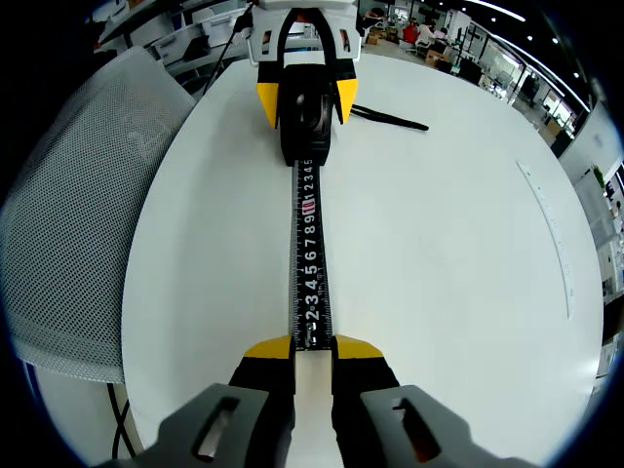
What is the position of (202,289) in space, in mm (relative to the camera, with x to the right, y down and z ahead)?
(-85, 36, 136)

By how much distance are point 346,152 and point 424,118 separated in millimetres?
164

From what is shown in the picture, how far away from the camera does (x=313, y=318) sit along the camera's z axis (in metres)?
0.120

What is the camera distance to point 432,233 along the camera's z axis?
15.5cm

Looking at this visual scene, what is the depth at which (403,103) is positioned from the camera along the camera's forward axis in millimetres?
247

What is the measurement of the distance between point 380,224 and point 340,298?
67 mm

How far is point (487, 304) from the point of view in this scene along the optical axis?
0.419ft

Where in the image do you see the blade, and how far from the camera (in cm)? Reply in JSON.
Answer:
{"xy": [309, 263], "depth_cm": 13.7}

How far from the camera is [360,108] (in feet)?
0.726

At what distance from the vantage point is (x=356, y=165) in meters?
0.184

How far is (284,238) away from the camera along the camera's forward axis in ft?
0.502

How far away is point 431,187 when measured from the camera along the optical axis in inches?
6.90

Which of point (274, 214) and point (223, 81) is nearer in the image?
point (274, 214)

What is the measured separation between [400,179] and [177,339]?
9.27 inches

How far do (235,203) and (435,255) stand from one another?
17.3cm

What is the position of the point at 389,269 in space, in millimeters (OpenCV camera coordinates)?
(54, 21, 143)

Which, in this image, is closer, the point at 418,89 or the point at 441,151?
the point at 441,151

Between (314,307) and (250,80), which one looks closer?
(314,307)
